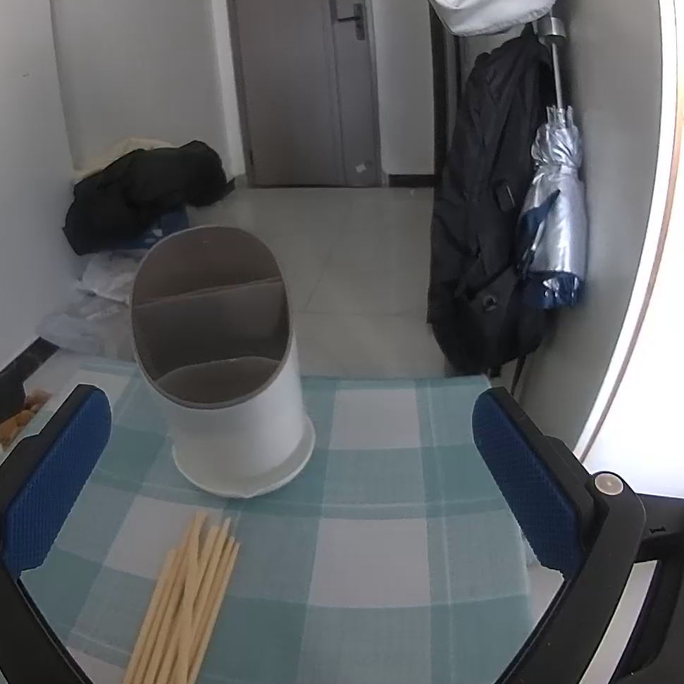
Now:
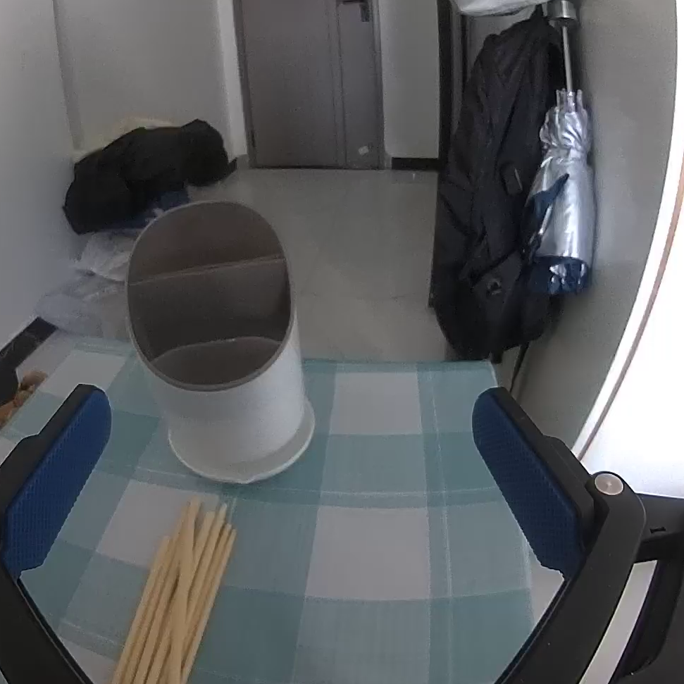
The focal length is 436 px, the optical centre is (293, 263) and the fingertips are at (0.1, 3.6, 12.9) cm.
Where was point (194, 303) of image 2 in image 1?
[196, 324]
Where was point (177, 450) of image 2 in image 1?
[182, 466]
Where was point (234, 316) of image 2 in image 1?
[235, 337]
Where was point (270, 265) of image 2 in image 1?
[269, 287]
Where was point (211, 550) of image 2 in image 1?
[216, 562]
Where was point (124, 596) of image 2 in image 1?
[132, 606]
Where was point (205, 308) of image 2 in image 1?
[207, 328]
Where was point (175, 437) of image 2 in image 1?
[180, 454]
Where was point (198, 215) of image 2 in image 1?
[199, 239]
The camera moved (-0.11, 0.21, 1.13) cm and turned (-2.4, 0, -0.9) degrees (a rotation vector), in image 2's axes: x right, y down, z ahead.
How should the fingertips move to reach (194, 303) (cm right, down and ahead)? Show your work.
Same point in image 1: (196, 324)
Lens distortion: small
Corrected for the turn = (196, 324) rotated by (2.4, 0, 0.9) degrees = (196, 304)
Disparity in x = 196 − 194 = 2 px, too small to triangulate
Depth by eye ≈ 28.9 cm
Right of the camera ≈ -6.8 cm
Down from the camera ≈ 2.7 cm
From the fingertips = (right, down, depth) − fingertips = (-6.8, 2.7, 28.9) − (0.1, 3.6, 12.9) = (-6.9, -0.9, 16.0) cm
If I closed now, would that point be between the fingertips? no
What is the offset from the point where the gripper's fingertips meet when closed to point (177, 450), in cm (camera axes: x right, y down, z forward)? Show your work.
Same point in image 1: (182, 466)
Lens distortion: too large to triangulate
Depth by eye ≈ 29.7 cm
Right of the camera ≈ -8.7 cm
Down from the camera ≈ 14.0 cm
From the fingertips = (right, down, depth) − fingertips = (-8.7, 14.0, 29.7) − (0.1, 3.6, 12.9) = (-8.8, 10.4, 16.8) cm
If I closed now, would that point be between the fingertips? no
